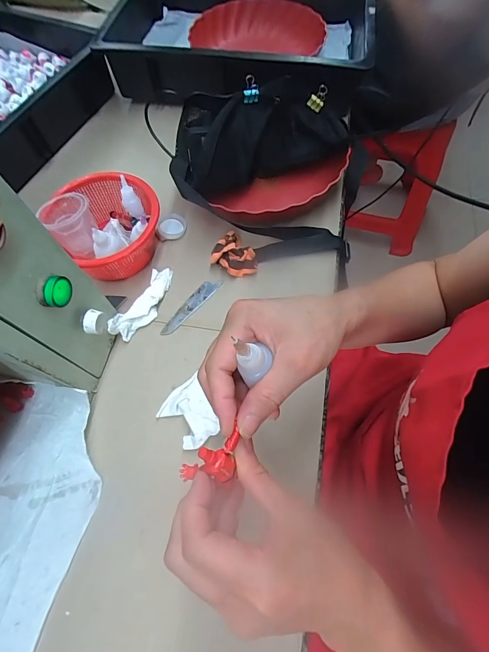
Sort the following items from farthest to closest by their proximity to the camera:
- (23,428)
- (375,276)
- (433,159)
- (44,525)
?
(375,276) > (433,159) > (23,428) > (44,525)

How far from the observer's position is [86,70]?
1.865 ft

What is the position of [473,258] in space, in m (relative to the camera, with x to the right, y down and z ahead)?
(0.214, -0.063, 0.322)

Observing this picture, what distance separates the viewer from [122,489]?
367 millimetres

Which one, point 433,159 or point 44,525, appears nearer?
point 44,525

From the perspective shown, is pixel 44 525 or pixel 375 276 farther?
pixel 375 276

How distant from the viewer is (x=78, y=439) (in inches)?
14.54

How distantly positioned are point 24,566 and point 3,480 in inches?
3.28

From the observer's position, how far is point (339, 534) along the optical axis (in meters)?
0.205

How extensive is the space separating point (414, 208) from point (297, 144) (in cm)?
82.2

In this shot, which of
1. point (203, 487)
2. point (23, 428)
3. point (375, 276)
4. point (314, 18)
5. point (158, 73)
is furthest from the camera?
point (375, 276)

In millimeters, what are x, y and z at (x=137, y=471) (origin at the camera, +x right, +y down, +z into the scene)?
(-117, 159, 377)

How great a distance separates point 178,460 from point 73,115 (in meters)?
0.586

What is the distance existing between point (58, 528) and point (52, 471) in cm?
5.5

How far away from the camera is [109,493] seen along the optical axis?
364 mm

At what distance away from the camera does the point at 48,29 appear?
0.643m

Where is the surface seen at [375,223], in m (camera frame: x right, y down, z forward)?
(0.460, -0.360, 1.209)

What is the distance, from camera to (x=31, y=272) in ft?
0.938

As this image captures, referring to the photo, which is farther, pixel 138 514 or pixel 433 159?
pixel 433 159

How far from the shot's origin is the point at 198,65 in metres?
0.550

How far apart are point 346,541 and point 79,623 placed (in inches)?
11.12

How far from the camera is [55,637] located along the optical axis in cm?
31.5

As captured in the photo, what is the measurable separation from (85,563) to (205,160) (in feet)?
1.570
